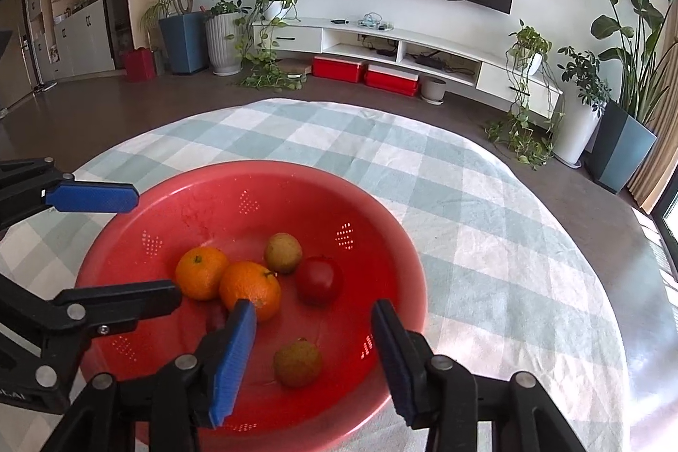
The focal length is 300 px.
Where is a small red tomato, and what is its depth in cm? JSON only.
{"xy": [317, 275], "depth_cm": 18.7}
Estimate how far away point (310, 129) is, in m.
0.37
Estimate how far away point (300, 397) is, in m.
0.14
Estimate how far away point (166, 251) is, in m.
0.20
